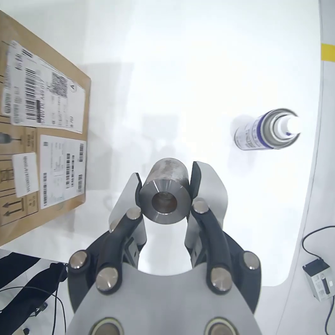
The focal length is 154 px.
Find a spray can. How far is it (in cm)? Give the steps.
Location: (260, 134)
Opposite edges: (265, 114), (268, 149)
Apparent span = √((268 − 265)² + (149 − 114)²) = 35 px
Actual span ≈ 4.2 cm
Distance from the camera = focal length × actual span ÷ apparent span = 154 × 4.2 ÷ 35 = 18.5 cm
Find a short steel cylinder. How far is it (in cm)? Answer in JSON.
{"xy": [165, 198], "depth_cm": 10.9}
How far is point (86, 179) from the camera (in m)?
0.298
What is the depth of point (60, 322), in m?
1.072
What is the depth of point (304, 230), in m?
0.887
